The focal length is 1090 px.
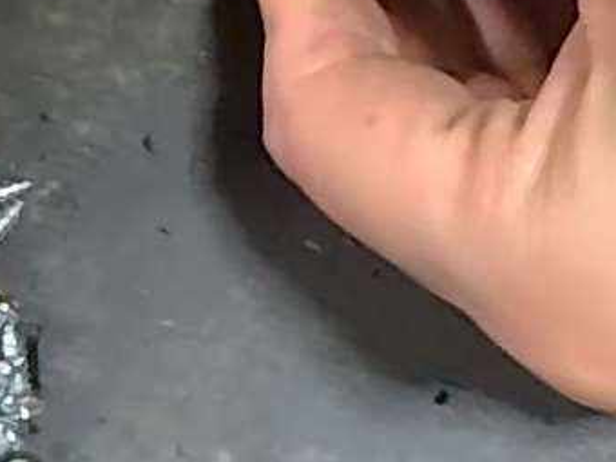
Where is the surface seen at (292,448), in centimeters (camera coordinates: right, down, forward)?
(-0.2, 3.0, 15.1)

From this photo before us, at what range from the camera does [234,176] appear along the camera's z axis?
16.4 cm

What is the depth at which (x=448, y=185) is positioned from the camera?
0.113 m

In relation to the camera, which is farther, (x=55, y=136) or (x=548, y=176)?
(x=55, y=136)

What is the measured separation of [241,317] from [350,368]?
1.7 centimetres

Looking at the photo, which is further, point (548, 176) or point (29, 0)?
point (29, 0)

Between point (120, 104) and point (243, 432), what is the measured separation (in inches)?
2.12

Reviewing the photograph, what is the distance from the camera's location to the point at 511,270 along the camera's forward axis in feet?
0.349

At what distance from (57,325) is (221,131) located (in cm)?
3.9

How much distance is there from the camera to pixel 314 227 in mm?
162

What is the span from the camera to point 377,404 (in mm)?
154

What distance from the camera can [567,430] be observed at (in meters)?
0.155

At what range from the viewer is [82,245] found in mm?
159

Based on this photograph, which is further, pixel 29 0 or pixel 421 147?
pixel 29 0

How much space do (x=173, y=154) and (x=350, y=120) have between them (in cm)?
4.8

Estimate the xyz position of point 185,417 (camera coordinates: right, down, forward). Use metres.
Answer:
(-0.017, 0.026, 0.152)

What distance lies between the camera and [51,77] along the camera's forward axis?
16.7cm

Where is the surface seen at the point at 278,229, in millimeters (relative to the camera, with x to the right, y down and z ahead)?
(-5, 0, 162)

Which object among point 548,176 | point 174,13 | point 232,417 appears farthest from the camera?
point 174,13

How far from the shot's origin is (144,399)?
0.152m

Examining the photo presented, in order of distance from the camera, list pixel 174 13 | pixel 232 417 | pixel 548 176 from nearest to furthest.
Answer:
pixel 548 176
pixel 232 417
pixel 174 13
